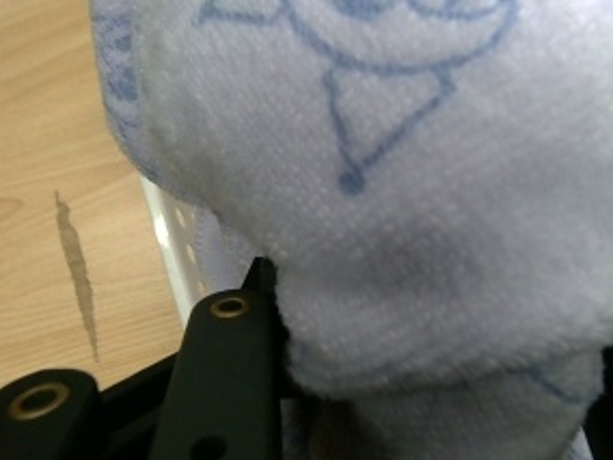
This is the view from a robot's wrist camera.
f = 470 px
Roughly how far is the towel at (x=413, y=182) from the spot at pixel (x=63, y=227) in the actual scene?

about 26.0 centimetres

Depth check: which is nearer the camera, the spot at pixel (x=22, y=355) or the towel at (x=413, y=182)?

the towel at (x=413, y=182)

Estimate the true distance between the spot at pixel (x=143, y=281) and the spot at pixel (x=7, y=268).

about 7.3 centimetres

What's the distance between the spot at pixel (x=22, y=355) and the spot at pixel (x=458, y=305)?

about 27.4 centimetres

